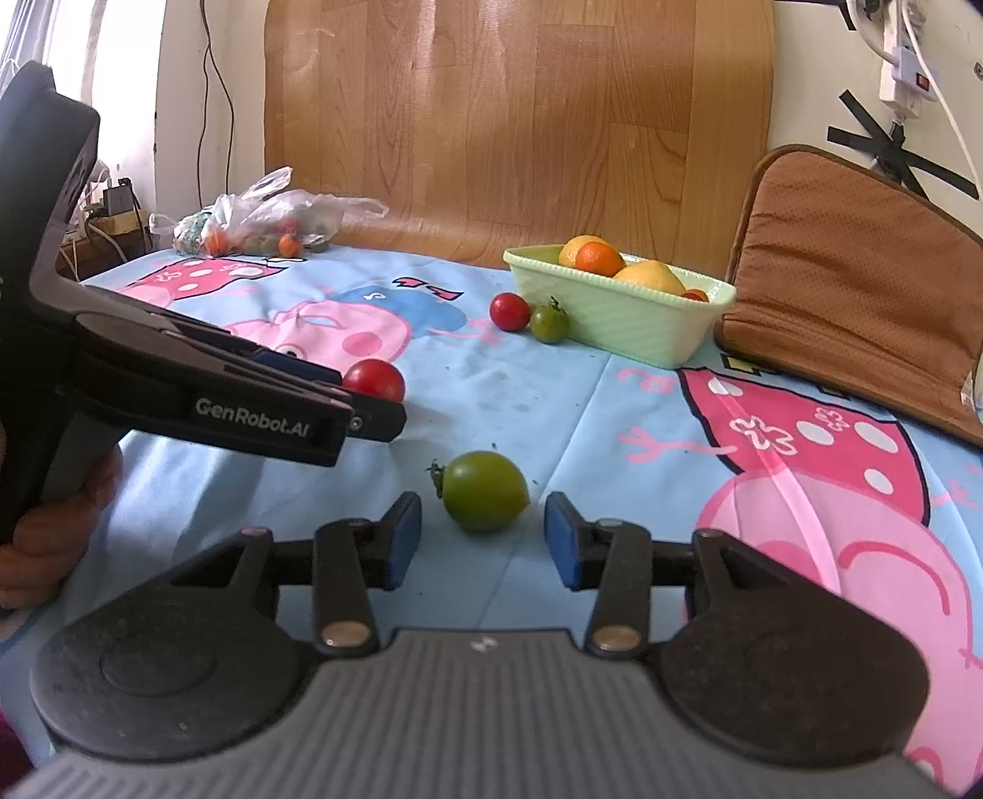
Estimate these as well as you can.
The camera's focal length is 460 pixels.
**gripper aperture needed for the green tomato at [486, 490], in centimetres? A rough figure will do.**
3 cm.

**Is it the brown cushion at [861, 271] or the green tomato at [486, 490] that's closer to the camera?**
The green tomato.

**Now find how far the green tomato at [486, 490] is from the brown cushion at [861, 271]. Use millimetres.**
493 mm.

